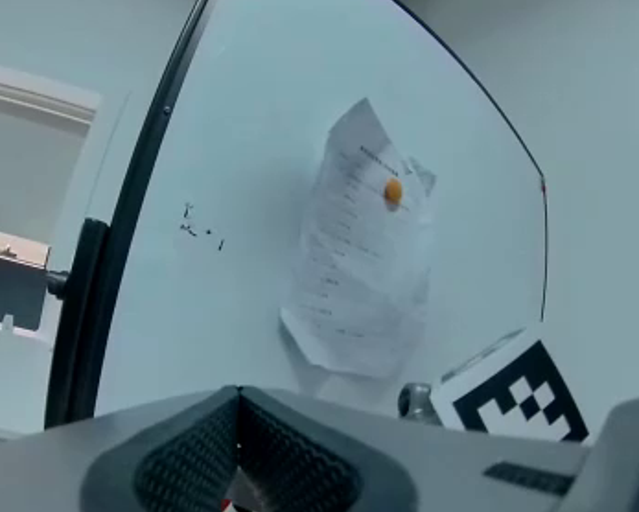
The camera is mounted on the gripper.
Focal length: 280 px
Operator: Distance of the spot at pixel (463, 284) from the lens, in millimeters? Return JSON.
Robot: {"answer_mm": 477}
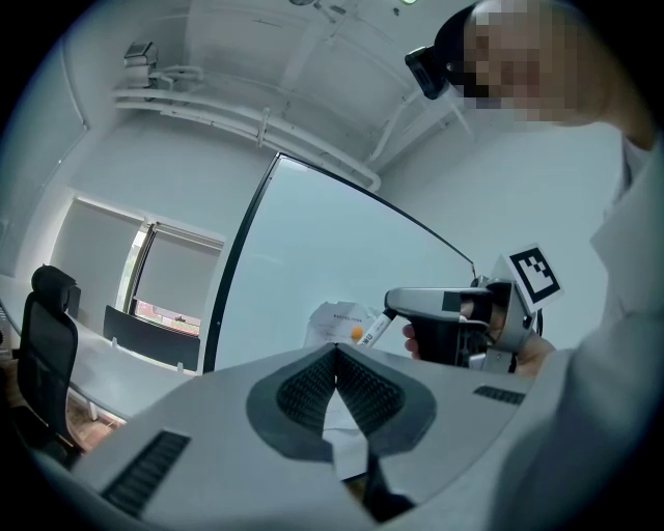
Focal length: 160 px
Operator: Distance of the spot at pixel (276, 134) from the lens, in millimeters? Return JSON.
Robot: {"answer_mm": 1187}
